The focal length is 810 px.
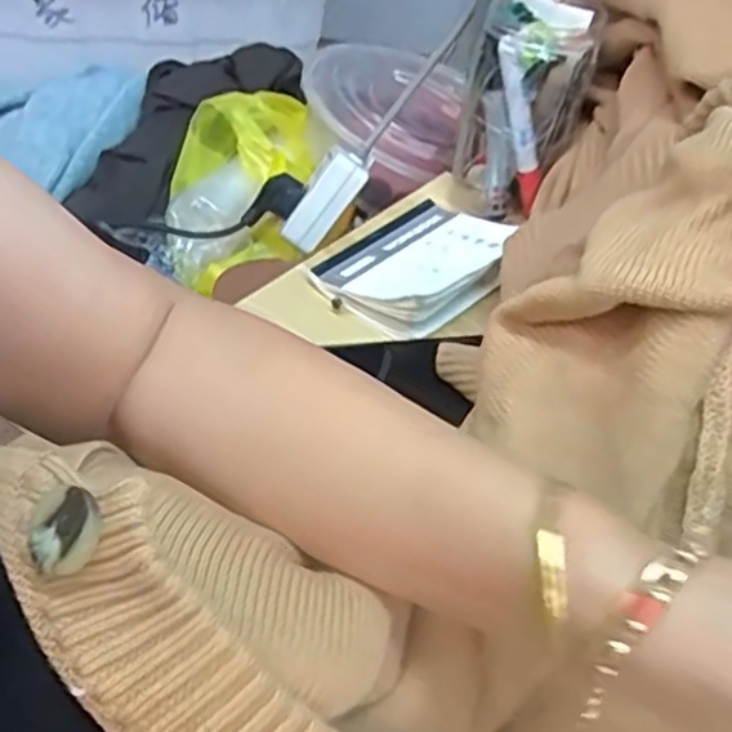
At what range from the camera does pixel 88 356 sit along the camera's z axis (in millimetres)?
294

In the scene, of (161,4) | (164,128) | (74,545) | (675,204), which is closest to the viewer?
(74,545)

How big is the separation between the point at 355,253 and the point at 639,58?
0.224 m

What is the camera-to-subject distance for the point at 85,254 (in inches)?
11.47

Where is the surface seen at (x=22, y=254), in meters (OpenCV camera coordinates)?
(-0.117, -0.038, 0.268)

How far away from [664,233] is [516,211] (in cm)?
34.0

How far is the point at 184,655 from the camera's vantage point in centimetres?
22.5

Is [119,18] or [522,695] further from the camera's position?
[119,18]

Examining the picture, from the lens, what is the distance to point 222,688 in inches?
8.83

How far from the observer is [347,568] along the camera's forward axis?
0.285 meters

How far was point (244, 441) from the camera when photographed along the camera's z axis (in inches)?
11.23

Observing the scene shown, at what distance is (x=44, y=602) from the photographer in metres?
0.230

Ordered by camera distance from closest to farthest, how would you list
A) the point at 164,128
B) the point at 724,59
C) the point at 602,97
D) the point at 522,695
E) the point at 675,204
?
1. the point at 522,695
2. the point at 675,204
3. the point at 724,59
4. the point at 602,97
5. the point at 164,128

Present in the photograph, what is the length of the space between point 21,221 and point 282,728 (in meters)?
0.188

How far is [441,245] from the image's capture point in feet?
2.033

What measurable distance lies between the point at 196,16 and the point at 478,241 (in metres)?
0.804

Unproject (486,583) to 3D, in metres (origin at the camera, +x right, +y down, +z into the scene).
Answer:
(0.036, 0.066, 0.248)

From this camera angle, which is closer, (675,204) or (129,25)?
(675,204)

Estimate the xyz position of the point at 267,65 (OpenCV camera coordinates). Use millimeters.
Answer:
(-116, -346, 950)

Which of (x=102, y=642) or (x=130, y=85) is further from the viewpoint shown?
(x=130, y=85)

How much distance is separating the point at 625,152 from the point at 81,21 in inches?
39.11

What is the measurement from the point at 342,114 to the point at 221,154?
0.394ft

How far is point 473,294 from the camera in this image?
23.57 inches
